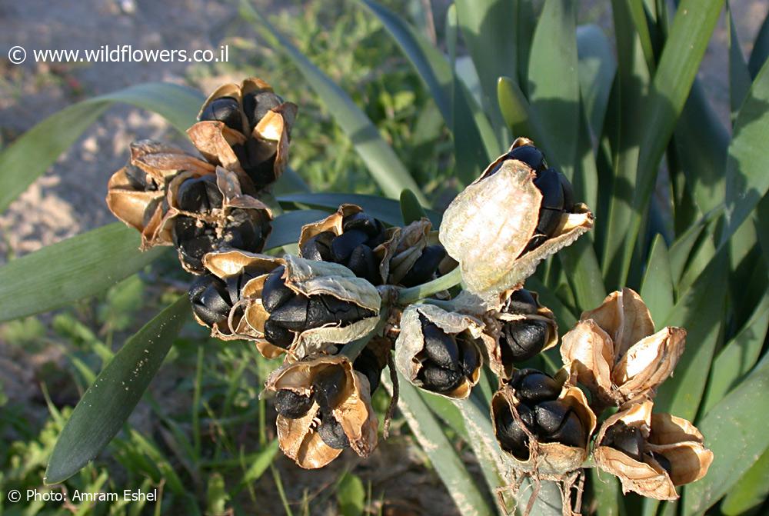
Taking depth into account, what's the distance between the flower stem at (430, 287) and the black seed at (513, 431)?
a. 0.2 in
b. 0.4 in
c. 0.8 in
d. 1.6 in
Answer: d
Taking depth into account, what's the distance between the dried papery capsule at (510, 223) and the black shiny seed at (534, 386)?
a. 1.8 in
b. 1.0 in
Answer: a
Do you know how wide the black shiny seed at (534, 386) is? Report lengths in inches.
Answer: 0.3 in
I need the length of the black shiny seed at (534, 386). Report lengths in inches.
Answer: 0.5 in
length the black seed at (513, 431) please
Report lengths in inches.
Answer: 0.5 in
How far off is the black seed at (513, 431) from whoever took this picture?
a. 10.7 in
b. 51.3 in
c. 23.4 in
d. 4.9 in
Answer: a
